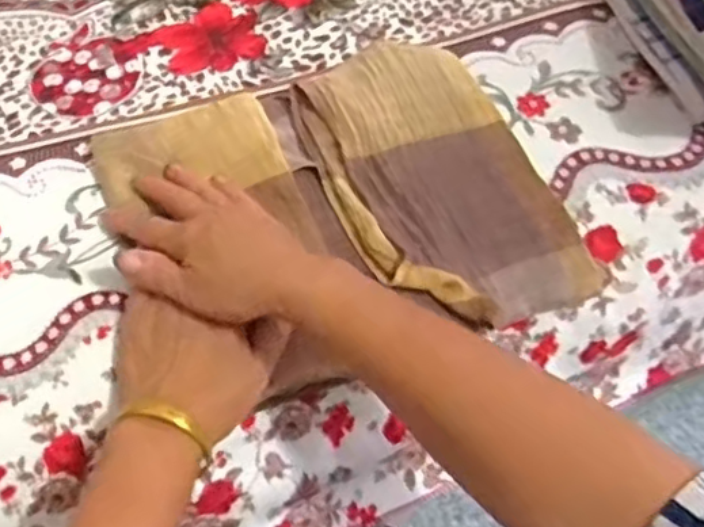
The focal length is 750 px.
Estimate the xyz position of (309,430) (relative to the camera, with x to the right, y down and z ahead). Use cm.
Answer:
(-2.9, 10.2, 48.7)

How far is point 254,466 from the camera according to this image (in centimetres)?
47.4

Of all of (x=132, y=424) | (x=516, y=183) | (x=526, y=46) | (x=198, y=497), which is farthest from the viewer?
(x=526, y=46)

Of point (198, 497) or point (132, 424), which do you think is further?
point (198, 497)

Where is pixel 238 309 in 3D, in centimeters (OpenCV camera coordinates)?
(-6.4, 2.5, 41.5)

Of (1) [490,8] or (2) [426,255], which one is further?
(1) [490,8]

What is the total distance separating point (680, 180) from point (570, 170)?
70 mm

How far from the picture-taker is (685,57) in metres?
0.590

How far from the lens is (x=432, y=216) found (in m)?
0.509

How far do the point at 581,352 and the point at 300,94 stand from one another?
0.257m

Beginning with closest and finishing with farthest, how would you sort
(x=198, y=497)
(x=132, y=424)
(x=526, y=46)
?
(x=132, y=424) < (x=198, y=497) < (x=526, y=46)

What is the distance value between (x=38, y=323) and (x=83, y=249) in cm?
5.7

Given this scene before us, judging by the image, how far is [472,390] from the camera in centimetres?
38.2

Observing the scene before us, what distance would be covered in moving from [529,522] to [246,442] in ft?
0.573

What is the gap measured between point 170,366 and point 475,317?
0.187 meters

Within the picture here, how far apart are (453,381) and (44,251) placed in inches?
10.64

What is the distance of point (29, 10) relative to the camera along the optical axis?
57.9 cm

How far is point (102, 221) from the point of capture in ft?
1.604

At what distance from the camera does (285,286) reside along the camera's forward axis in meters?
0.400

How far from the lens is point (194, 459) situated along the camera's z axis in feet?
1.345

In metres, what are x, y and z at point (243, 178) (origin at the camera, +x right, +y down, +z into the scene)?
(-0.075, -0.059, 0.508)

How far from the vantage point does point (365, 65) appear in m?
0.553
